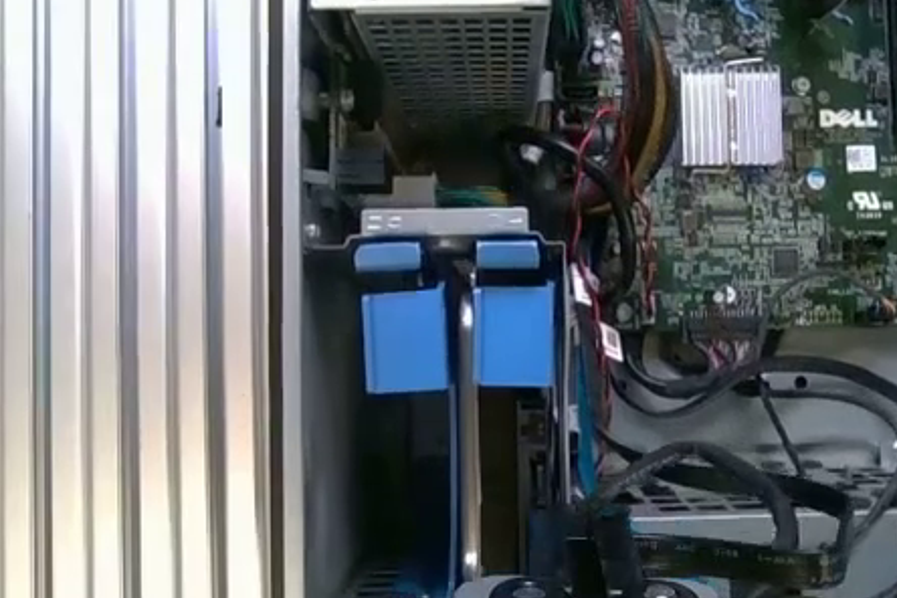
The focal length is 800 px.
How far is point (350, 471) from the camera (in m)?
0.277
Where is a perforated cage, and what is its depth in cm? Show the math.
Location: (465, 67)
Opposite edges: (383, 68), (540, 66)
Size in pixels = sqrt((540 - 383)^2 + (68 - 66)^2) = 157 px
Actual size: about 4.9 cm
Depth = focal length * actual size / size in pixels = 800 * 4.9 / 157 = 25.0 cm
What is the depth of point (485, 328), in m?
0.212
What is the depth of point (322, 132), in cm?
23.0
